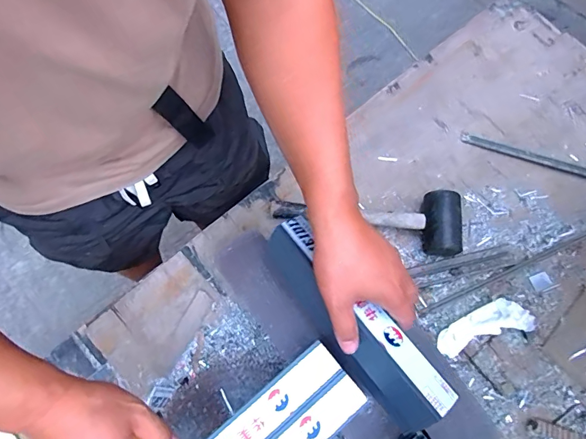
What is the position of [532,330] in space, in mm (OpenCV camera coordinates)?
(369, 171, 624)

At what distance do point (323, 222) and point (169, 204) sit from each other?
0.436m

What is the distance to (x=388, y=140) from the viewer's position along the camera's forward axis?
723mm

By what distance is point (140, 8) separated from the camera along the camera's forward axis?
277mm

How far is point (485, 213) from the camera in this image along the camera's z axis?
68.7 centimetres

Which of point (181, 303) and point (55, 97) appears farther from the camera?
point (181, 303)

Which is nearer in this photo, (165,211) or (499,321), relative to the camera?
(499,321)

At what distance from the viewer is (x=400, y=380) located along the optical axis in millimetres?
422

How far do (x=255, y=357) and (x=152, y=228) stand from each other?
1.059 feet

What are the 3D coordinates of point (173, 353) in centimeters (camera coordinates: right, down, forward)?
(-18.2, 20.4, 62.2)

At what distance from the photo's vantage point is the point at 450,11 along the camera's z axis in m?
1.623

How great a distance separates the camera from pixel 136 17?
0.282 metres

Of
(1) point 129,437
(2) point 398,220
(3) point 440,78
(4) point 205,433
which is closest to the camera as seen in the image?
(1) point 129,437

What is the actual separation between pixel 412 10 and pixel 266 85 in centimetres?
155.3

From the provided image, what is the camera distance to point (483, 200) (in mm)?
691

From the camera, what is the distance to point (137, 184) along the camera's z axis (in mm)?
575

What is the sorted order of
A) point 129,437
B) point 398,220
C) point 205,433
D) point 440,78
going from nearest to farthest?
point 129,437 < point 205,433 < point 398,220 < point 440,78

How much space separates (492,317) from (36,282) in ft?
4.376

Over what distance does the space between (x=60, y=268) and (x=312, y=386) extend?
1198 mm

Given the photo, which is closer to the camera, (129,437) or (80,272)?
(129,437)

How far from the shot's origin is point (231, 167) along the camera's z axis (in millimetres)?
685

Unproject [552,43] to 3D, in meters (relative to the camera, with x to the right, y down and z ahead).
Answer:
(0.490, -0.333, 0.761)

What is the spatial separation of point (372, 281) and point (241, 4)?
0.288 m
